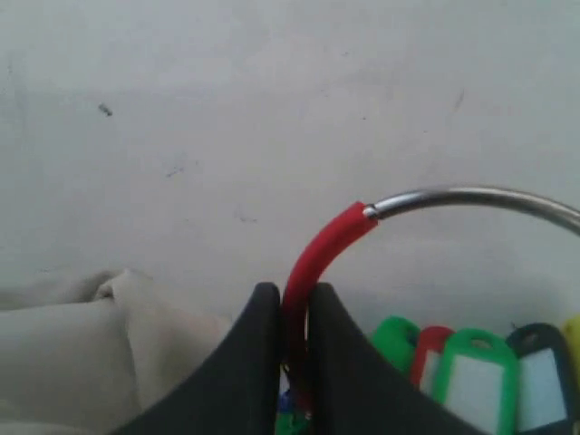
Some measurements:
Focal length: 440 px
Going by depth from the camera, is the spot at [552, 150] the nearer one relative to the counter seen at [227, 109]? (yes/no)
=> yes
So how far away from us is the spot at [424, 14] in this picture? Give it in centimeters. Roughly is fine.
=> 17
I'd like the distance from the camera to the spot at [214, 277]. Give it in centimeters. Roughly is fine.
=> 18
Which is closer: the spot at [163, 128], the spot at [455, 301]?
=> spot at [455, 301]
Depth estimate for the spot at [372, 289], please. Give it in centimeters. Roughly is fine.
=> 17
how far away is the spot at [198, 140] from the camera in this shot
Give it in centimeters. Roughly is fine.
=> 19
